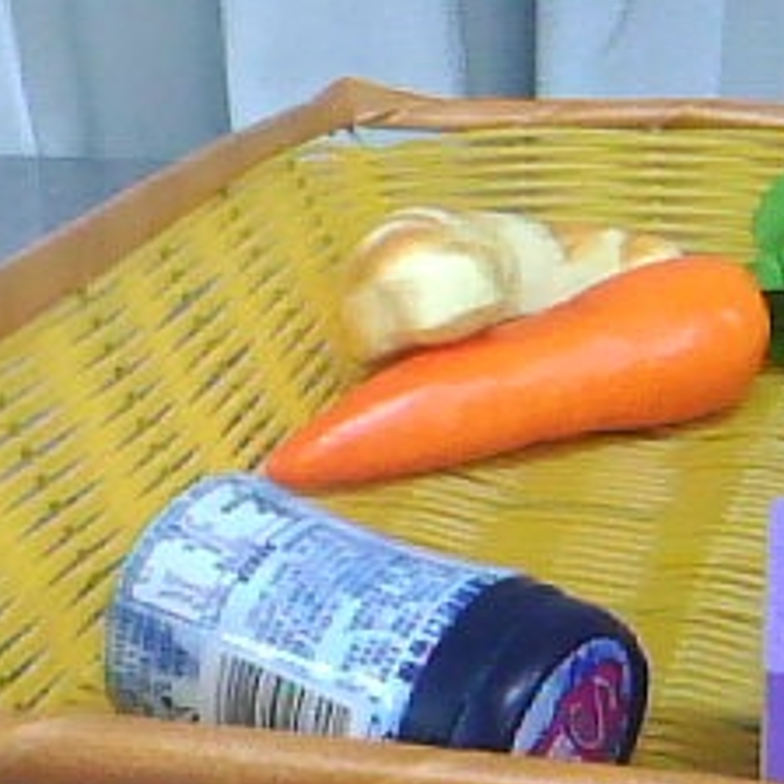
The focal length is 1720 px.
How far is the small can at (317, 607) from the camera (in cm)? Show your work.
Real size ≈ 8.3 cm
Endpoints: (119, 586), (634, 642)
Size in the image = sqrt((634 - 119)^2 + (642 - 586)^2) = 518 px
Distance = focal length * real size / size in the image = 1720 * 8.3 / 518 = 27.6 cm
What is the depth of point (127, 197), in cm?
39.8
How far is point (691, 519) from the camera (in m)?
0.406
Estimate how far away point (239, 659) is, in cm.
26.8
